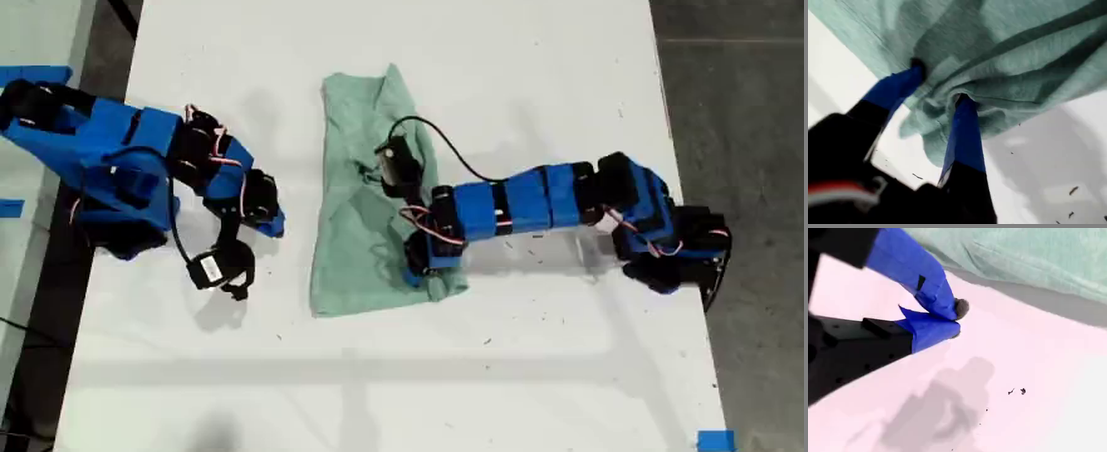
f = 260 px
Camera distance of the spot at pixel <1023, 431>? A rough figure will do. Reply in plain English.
131 millimetres or so.
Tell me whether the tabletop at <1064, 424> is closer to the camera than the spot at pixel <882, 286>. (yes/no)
Yes
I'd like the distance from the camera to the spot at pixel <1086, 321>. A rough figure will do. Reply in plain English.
Close to 130 millimetres.
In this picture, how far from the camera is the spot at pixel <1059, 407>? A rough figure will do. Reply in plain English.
That's 126 millimetres.
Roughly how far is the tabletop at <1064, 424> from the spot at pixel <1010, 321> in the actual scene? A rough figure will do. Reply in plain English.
They're about 65 millimetres apart.
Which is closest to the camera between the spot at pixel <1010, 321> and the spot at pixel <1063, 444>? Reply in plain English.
Pretty sure it's the spot at pixel <1063, 444>.
